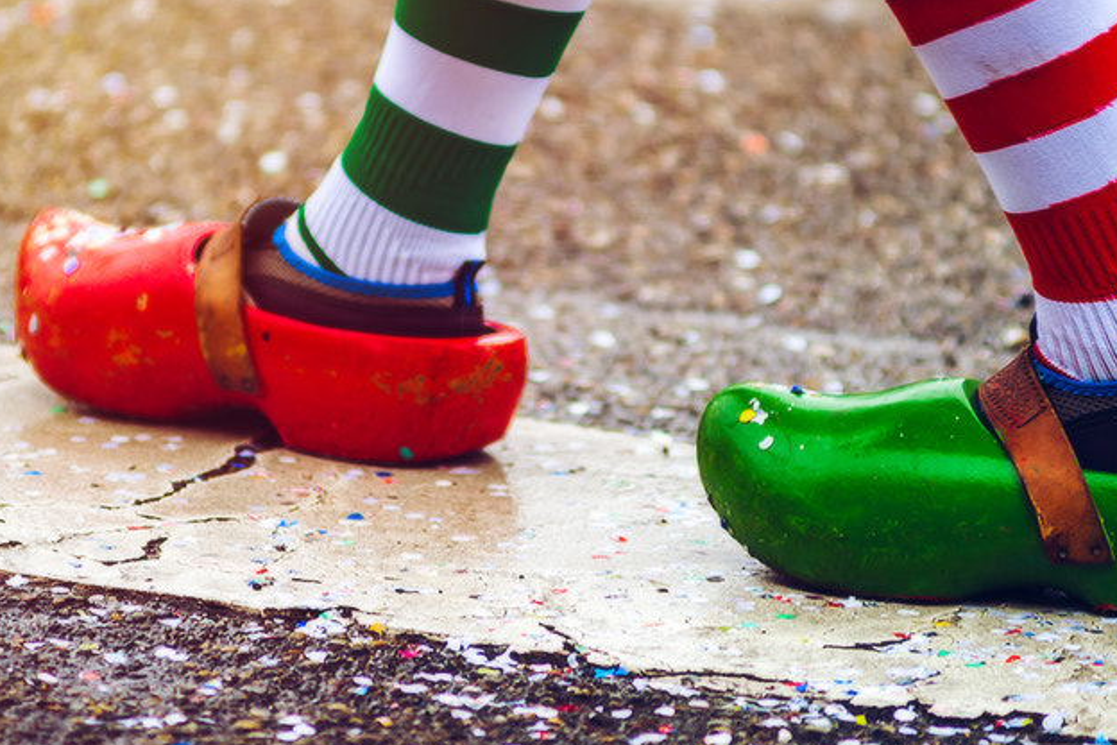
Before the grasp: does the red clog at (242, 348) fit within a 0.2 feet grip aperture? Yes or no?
no
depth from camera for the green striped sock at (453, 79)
approximately 4.8 feet
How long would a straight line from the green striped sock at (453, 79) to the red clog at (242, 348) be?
approximately 0.6 feet
